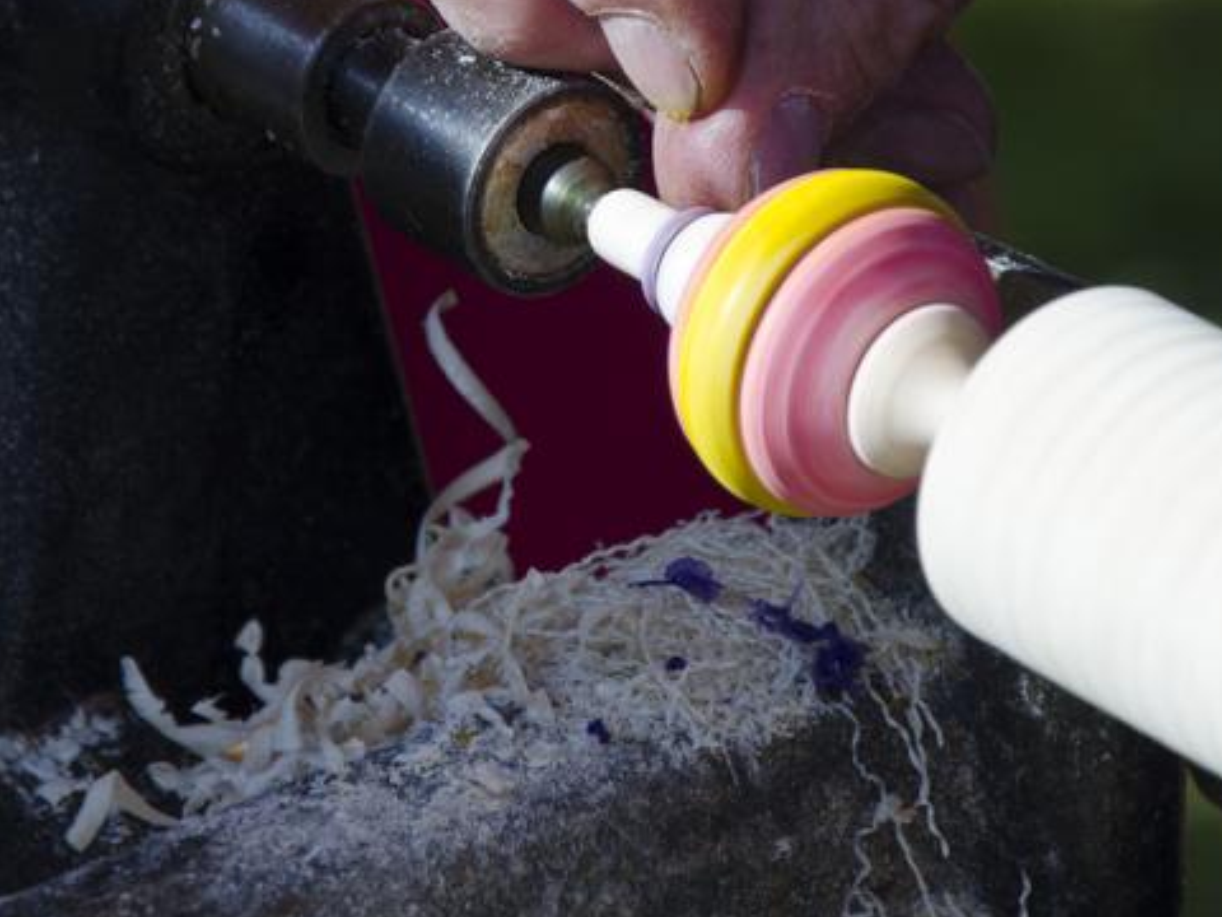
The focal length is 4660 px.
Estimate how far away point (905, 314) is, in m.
0.526
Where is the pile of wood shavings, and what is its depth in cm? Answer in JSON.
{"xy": [551, 648], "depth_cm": 61.5}
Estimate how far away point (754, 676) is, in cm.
61.2
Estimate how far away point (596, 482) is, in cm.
81.1
